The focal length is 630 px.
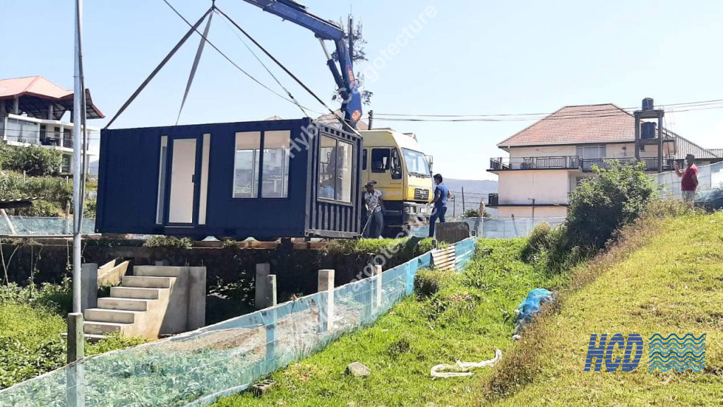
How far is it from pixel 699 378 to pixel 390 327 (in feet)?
18.0

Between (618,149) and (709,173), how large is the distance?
26.2 meters

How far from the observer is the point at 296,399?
320 inches

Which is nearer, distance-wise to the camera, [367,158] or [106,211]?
[106,211]

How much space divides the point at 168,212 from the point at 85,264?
2.17 meters

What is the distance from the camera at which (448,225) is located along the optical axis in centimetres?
1599

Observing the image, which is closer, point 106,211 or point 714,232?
point 714,232

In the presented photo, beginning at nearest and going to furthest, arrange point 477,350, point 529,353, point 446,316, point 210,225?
point 529,353
point 477,350
point 446,316
point 210,225

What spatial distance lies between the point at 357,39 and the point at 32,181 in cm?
1939

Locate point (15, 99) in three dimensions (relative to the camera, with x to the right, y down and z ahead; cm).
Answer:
(-2817, -843, 5172)

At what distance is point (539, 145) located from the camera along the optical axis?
4469 cm

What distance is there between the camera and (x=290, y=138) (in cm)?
1349

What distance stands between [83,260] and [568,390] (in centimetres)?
1466

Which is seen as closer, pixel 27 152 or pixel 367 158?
pixel 367 158

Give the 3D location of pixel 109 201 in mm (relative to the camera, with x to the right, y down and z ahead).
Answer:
(-6150, -60, 15461)

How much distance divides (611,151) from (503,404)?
40.4 meters

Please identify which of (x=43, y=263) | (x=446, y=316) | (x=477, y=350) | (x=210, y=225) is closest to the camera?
(x=477, y=350)

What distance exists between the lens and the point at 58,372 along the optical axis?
5738mm

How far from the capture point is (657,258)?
1132 cm

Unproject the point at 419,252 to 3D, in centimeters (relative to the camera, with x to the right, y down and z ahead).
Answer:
(137, 117, 1514)

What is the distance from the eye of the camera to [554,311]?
9.58m

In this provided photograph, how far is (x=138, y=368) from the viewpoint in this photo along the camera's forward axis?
6.57 m

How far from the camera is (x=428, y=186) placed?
20750 millimetres
